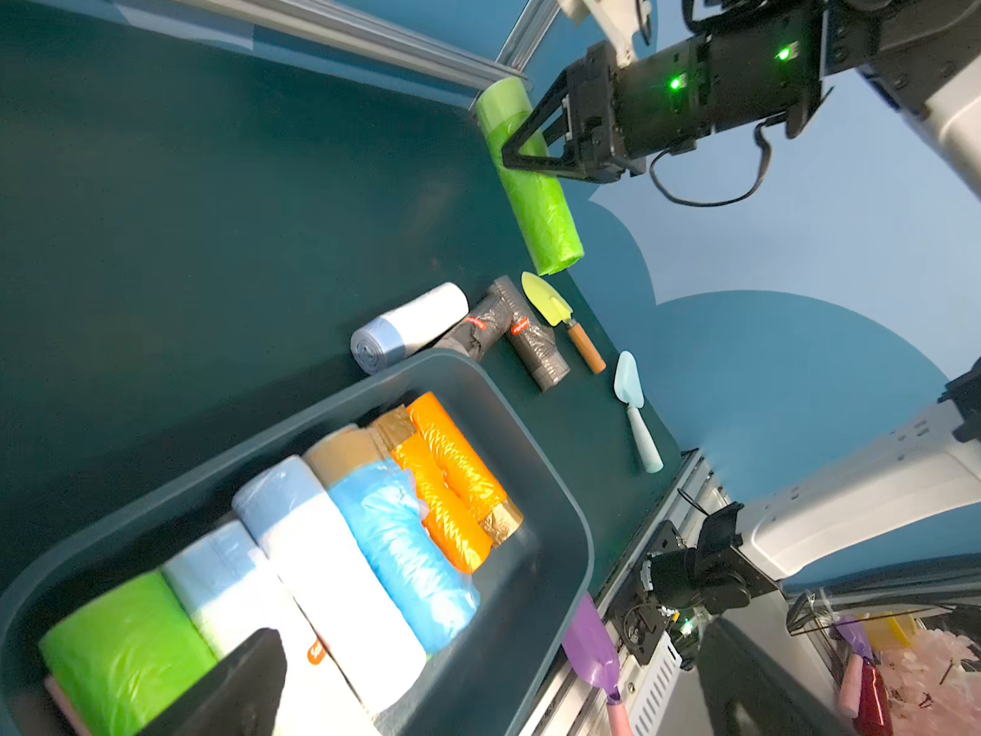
> Horizontal direction for moving the dark teal storage box @ (473,691) to the white roll @ (289,514)? (left/right)
left
> Determine whether the dark teal storage box @ (473,691) is down or up from the white roll @ (289,514) in the image.
down
> To bring the green roll @ (125,652) to the dark teal storage box @ (473,691), is the motion to the right or to the left in the image?
right
> is the green roll @ (125,652) closer to the camera than the dark teal storage box @ (473,691) or farther? one word please
closer
> In the wrist camera image, which vertical direction is the green roll @ (125,652) from the white roll @ (289,514)? Reply with down or up.
down
